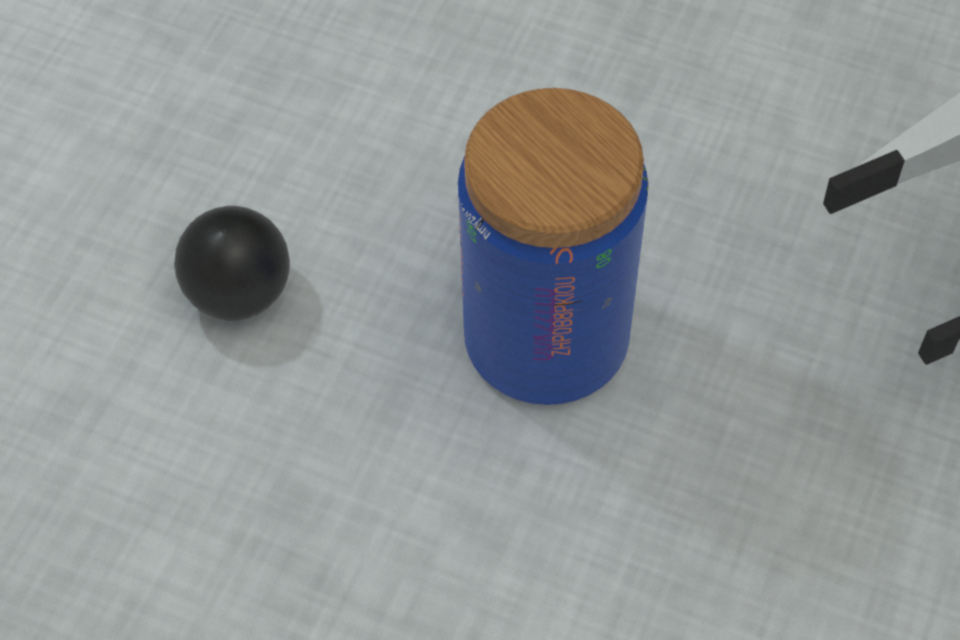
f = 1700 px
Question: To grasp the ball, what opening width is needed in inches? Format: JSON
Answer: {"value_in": 2.2}

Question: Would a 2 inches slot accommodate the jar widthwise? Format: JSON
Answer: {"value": false}

